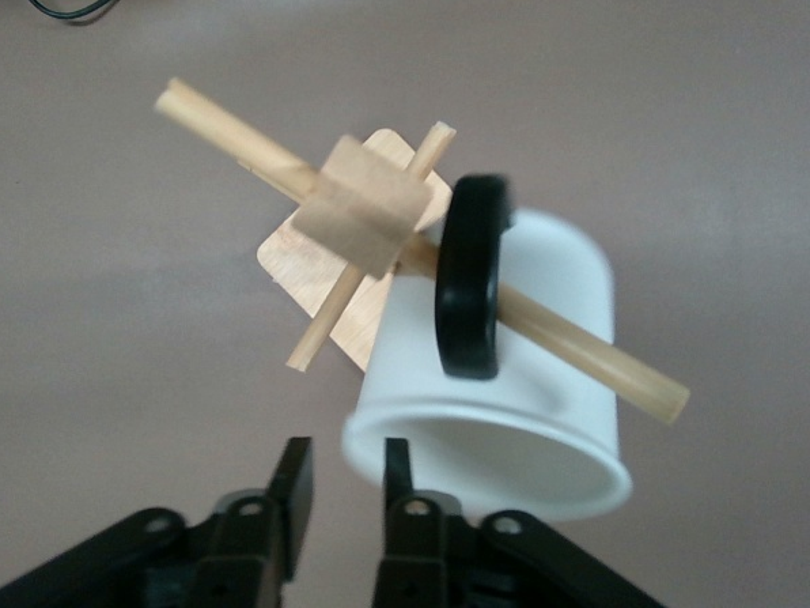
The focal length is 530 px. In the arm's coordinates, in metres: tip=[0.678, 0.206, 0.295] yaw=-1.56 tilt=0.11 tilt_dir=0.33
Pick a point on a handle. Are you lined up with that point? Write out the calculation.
Handle: pixel (469, 280)
Going straight down, the gripper lands at: (354, 457)
Gap right in the picture ≈ 0.036 m
Gap up in the picture ≈ 0.063 m
Picture right, in the arm's axes = (cos(yaw), sin(yaw)) = (cos(-1.56), sin(-1.56)) = (0.011, -1.000)
Picture up, in the arm's axes = (-sin(yaw), cos(yaw)) = (1.000, 0.011)
Move = gap right × picture right + gap up × picture up = 0.036 × (0.011, -1.000) + 0.063 × (1.000, 0.011) = (0.063, -0.035) m
Target = tip + move = (0.678, 0.206) + (0.063, -0.035) = (0.741, 0.171) m
Length of the move = √(0.063² + (-0.035)²) = 0.072 m
Lined up (within 0.02 m)? 0.072 ≥ 0.02, so no
